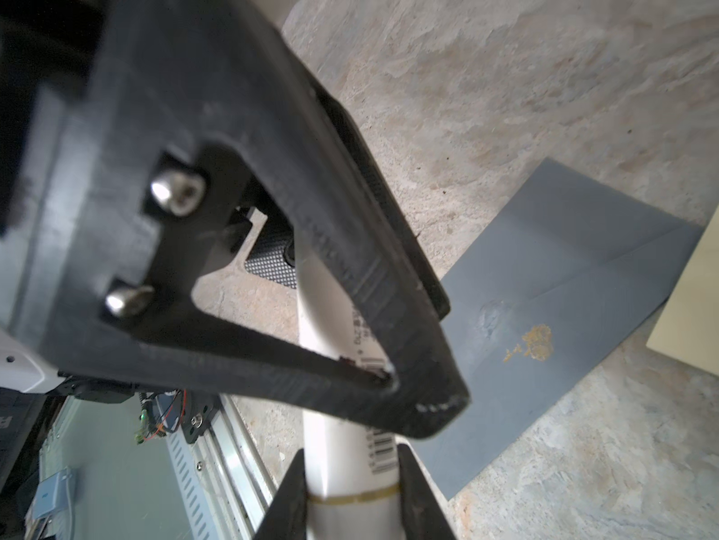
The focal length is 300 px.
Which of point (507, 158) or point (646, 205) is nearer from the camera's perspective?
point (646, 205)

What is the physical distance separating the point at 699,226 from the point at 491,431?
166 millimetres

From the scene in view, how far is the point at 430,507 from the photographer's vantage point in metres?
0.066

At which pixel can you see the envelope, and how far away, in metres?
(559, 304), 0.210 metres

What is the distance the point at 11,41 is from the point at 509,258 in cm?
25.3

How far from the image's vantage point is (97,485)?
480mm

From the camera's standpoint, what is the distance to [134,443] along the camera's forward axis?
17.68 inches

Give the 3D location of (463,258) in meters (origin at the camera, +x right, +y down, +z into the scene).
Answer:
(0.085, -0.007, 0.253)

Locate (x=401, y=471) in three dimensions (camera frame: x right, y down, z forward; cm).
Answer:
(1.1, 5.0, 7.7)

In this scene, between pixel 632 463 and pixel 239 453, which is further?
pixel 239 453

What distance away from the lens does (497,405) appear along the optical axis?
210 mm

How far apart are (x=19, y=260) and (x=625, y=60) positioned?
1.104 feet

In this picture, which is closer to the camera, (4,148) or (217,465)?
(4,148)

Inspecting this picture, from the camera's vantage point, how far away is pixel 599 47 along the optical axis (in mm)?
248

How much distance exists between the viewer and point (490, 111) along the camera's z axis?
0.924 feet

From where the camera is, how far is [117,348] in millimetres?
52

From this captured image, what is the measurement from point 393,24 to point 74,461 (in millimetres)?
894

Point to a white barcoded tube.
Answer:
[321, 308]

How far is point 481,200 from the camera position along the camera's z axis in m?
0.263
